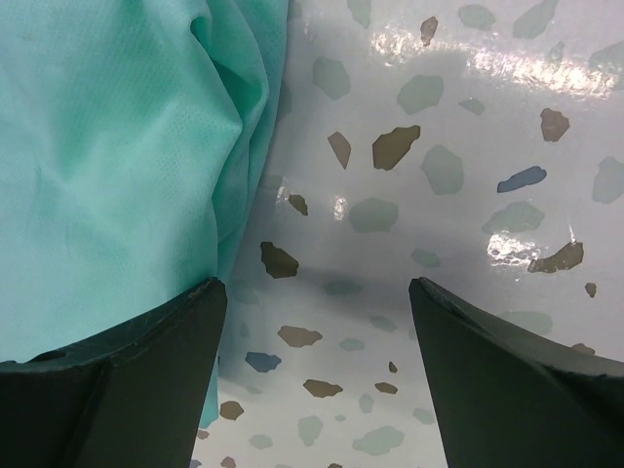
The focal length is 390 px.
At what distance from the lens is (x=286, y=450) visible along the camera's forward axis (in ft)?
0.688

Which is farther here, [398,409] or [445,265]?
[398,409]

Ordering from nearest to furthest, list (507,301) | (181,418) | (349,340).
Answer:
1. (181,418)
2. (507,301)
3. (349,340)

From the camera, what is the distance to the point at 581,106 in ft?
0.401

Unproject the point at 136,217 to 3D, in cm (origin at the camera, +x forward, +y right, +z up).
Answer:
(13.9, -6.6, 0.8)

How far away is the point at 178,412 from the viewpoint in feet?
0.335

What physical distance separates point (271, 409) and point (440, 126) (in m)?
0.160

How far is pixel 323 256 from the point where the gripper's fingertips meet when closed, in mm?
18

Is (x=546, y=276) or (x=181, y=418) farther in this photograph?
(x=546, y=276)

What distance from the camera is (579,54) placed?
11.8 centimetres

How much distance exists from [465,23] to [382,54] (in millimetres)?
27

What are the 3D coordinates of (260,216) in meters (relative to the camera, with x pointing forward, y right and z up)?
(0.163, -0.025, 0.010)

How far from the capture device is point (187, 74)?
11.1 centimetres

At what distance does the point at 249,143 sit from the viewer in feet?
0.447

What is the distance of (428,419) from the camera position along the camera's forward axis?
18.0cm

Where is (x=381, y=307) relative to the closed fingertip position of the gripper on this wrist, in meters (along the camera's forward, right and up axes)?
(0.016, 0.028, -0.011)

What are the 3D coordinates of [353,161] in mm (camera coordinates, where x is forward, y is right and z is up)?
(146, 13, 30)

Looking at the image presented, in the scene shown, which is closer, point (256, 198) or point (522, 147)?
point (522, 147)

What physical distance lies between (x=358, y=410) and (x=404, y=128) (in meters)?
0.135

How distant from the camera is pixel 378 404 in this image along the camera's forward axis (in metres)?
0.183

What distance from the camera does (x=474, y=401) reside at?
90mm

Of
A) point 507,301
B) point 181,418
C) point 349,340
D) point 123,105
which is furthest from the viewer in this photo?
point 349,340

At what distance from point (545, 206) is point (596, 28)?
56 millimetres

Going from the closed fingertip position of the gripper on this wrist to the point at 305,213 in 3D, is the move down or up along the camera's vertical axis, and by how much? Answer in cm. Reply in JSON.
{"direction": "up", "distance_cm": 2.9}

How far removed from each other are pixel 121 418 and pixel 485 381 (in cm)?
7.5

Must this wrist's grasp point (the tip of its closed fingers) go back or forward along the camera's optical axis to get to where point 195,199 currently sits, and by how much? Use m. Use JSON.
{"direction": "back", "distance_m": 0.025}

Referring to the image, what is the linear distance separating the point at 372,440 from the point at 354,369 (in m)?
0.044
